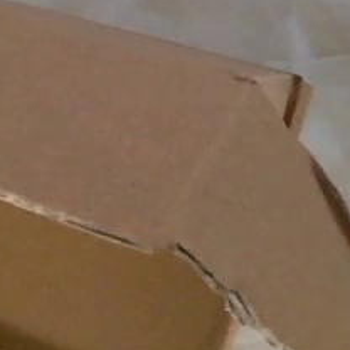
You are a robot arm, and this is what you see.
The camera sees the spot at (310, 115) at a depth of 11.9 in.
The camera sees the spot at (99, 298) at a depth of 11.0 in.
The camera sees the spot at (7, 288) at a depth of 11.2 in.
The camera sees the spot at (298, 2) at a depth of 12.7 in.
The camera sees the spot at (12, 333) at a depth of 10.9 in.
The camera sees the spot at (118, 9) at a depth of 12.9 in.
